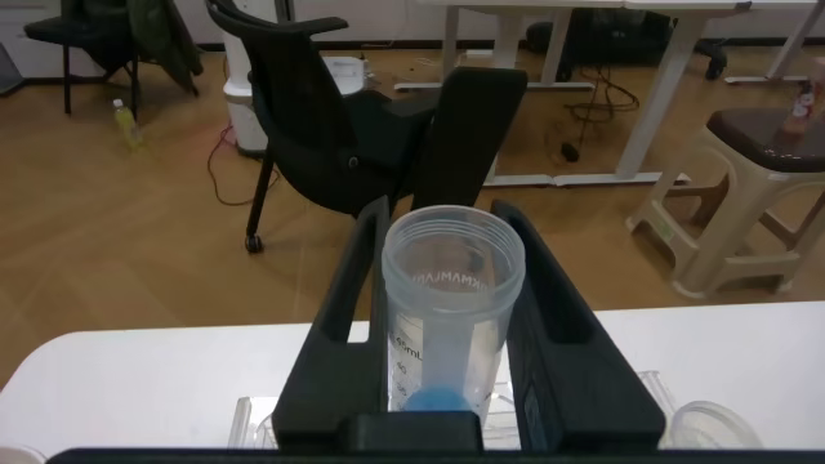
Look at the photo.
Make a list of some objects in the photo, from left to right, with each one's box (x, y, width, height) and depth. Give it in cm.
white desk: [0, 303, 825, 153], 29.0 cm
black chair: [24, 3, 115, 116], 185.1 cm
plastic bottle: [113, 99, 30, 52], 173.9 cm
black office chair: [206, 0, 321, 253], 78.7 cm
white desk: [419, 0, 406, 187], 139.8 cm
black chair: [526, 8, 201, 74], 262.4 cm
black cable: [562, 62, 77, 99], 220.5 cm
beige plastic stool: [626, 110, 199, 188], 105.1 cm
white desk: [724, 0, 101, 84], 238.5 cm

